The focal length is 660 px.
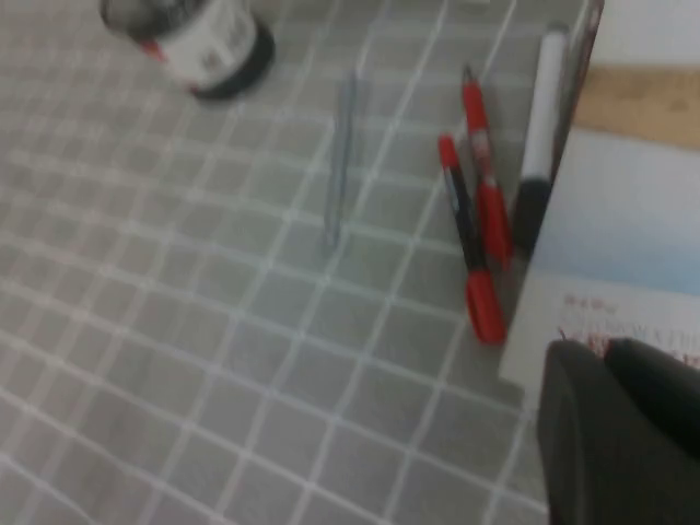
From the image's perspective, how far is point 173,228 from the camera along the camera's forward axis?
19.73 inches

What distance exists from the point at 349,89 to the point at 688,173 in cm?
23.8

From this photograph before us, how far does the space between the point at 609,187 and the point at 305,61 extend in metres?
0.266

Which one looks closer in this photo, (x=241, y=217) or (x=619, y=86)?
(x=619, y=86)

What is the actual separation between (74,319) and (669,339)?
1.349 feet

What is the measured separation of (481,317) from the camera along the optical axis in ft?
1.145

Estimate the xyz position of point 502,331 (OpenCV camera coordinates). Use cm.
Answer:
(8.4, 3.2, 34.4)

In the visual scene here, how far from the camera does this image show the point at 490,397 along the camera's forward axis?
339 mm

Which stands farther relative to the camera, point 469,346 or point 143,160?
point 143,160

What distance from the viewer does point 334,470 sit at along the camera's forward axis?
365 millimetres

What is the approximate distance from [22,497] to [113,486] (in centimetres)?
8.4

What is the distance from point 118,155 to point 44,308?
14.1cm

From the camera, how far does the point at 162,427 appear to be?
43.2 cm

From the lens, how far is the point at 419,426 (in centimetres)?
35.2

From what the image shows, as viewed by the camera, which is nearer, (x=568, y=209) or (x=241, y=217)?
(x=568, y=209)

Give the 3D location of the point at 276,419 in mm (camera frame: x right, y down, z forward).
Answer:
(-39, 89, 394)

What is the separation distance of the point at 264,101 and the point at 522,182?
22.7 centimetres

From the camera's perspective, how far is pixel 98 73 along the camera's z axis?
626mm

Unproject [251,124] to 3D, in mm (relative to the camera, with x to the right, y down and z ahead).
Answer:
(-69, -112, 508)

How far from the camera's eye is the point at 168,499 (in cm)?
40.7

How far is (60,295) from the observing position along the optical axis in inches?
20.85
